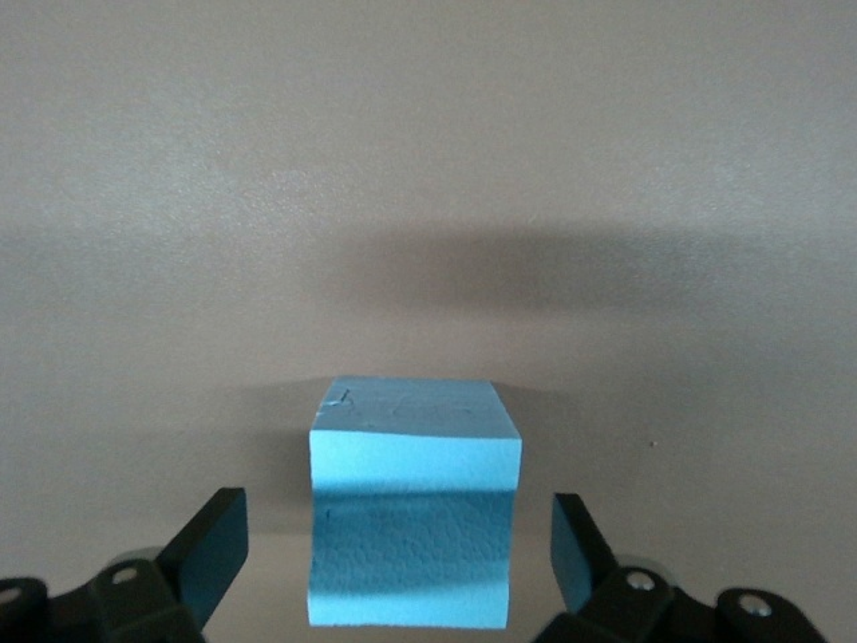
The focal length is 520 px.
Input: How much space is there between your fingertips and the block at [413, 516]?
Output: 21 millimeters
